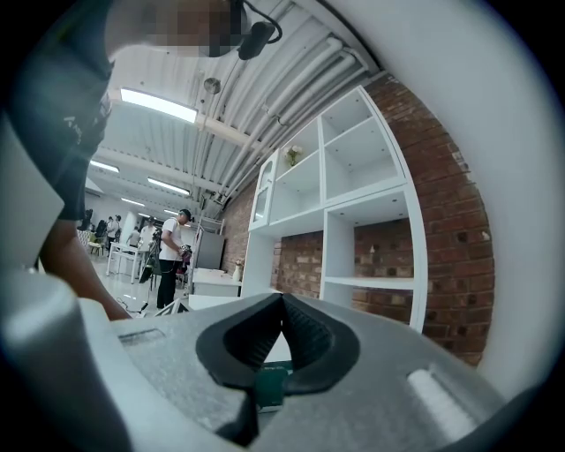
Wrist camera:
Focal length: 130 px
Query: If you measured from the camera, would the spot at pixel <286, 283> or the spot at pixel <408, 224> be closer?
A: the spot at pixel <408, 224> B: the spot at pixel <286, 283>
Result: A
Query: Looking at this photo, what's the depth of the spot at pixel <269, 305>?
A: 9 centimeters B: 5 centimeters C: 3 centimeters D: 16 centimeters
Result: A
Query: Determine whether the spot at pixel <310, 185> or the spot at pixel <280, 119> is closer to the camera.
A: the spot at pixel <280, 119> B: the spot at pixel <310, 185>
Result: B
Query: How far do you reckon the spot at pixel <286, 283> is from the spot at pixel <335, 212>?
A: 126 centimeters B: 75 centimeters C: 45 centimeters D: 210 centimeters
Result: B
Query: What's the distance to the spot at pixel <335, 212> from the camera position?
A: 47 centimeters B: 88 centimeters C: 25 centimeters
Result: A
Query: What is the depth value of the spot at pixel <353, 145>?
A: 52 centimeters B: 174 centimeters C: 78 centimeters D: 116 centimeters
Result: A
